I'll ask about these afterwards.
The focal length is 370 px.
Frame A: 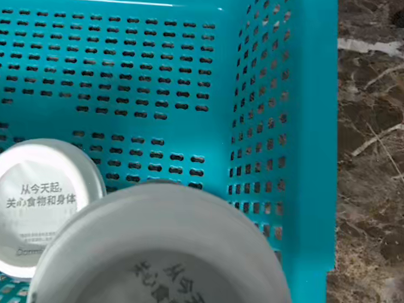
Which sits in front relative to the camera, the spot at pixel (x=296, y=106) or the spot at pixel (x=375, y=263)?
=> the spot at pixel (x=296, y=106)
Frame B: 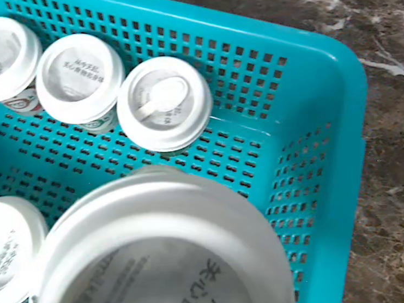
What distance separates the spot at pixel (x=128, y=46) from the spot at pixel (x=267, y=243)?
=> approximately 25.6 centimetres
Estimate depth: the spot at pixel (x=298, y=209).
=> approximately 26.7 centimetres
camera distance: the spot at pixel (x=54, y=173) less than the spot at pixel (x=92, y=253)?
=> nope
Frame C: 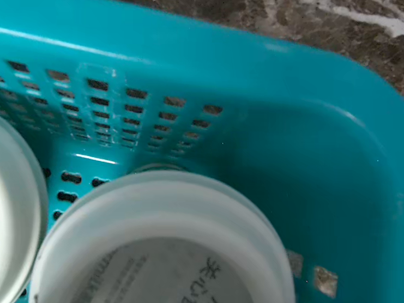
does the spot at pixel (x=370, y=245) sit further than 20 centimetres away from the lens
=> nope
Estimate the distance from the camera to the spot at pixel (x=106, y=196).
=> approximately 9.2 centimetres
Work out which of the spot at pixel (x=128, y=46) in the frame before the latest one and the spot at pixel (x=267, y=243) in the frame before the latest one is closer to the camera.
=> the spot at pixel (x=267, y=243) in the frame before the latest one
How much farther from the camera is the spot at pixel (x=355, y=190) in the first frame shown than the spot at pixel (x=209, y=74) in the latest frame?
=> 19.5 centimetres
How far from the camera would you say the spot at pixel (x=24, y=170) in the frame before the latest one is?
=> approximately 34.0 centimetres
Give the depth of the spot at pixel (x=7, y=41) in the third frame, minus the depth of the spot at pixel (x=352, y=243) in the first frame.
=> -19.6 centimetres
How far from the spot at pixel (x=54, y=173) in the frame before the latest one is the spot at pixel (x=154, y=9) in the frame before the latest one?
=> approximately 17.5 centimetres
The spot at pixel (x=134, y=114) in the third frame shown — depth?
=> approximately 11.4 centimetres
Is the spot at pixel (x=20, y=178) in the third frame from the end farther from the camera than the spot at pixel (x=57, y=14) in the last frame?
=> yep
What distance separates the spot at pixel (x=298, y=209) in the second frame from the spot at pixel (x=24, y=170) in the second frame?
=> approximately 24.8 centimetres
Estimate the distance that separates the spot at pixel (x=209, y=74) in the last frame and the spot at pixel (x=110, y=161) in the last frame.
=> approximately 10.6 centimetres
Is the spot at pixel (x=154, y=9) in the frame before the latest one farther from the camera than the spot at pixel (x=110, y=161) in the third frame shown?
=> yep
